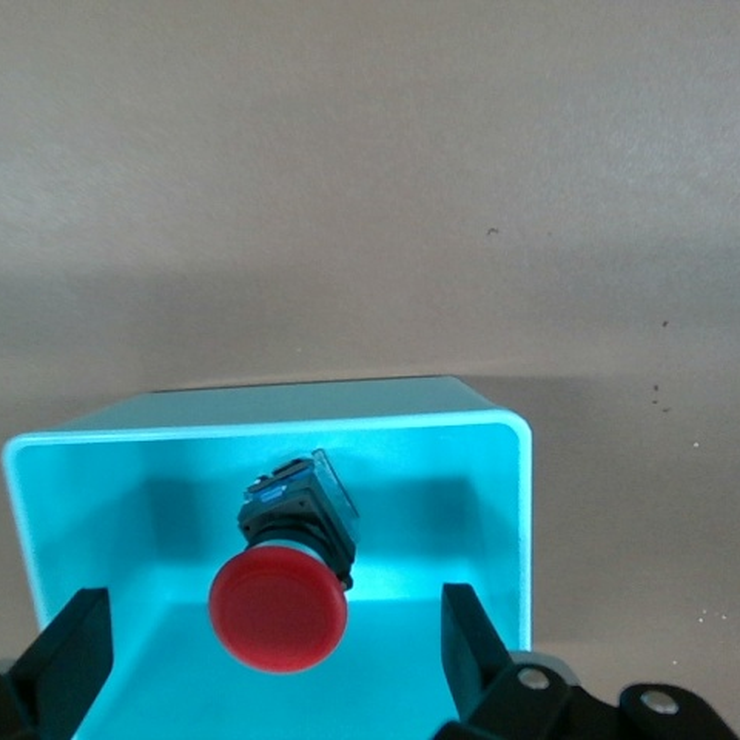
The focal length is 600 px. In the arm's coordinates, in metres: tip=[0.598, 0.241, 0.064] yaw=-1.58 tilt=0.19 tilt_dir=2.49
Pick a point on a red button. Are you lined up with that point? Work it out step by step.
Red button: pixel (278, 612)
Spot straight below the gripper: (278, 602)
Gap right in the picture ~ 0.002 m
Gap up in the picture ~ 0.002 m
Picture right, in the arm's axes = (cos(yaw), sin(yaw)) = (cos(-1.58), sin(-1.58)) = (-0.009, -1.000)
Picture up, in the arm's axes = (-sin(yaw), cos(yaw)) = (1.000, -0.009)
Move = gap right * picture right + gap up * picture up = 0.002 * (-0.009, -1.000) + 0.002 * (1.000, -0.009) = (0.002, -0.002) m
Target = tip + move = (0.598, 0.241) + (0.002, -0.002) = (0.600, 0.239) m
Length of the move = sqrt(0.002**2 + (-0.002)**2) = 0.003 m
Lined up (within 0.02 m)? 0.003 < 0.02, so yes
